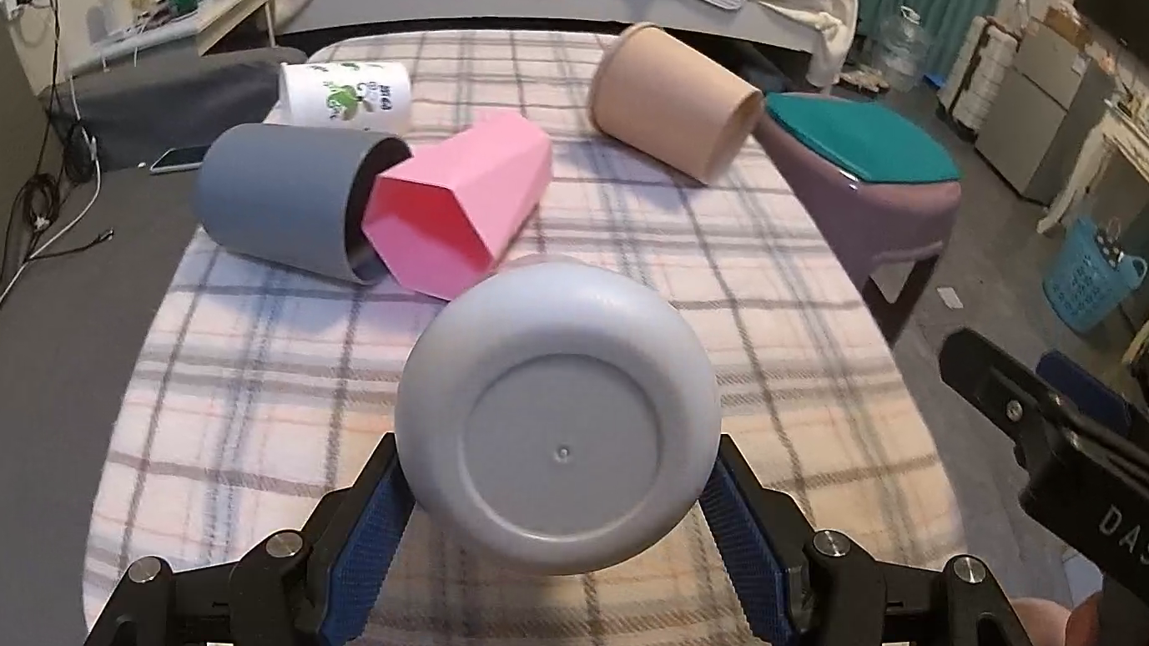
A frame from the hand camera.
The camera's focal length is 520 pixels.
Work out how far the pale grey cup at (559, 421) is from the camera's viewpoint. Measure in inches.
roughly 3.7 in

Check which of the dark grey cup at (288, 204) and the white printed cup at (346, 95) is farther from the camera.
the white printed cup

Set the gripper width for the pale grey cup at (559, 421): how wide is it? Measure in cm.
roughly 6.2 cm

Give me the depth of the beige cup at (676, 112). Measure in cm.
roughly 28.4 cm

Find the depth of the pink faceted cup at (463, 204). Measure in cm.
roughly 19.6 cm

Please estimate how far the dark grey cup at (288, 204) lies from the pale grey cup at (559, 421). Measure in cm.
roughly 16.9 cm

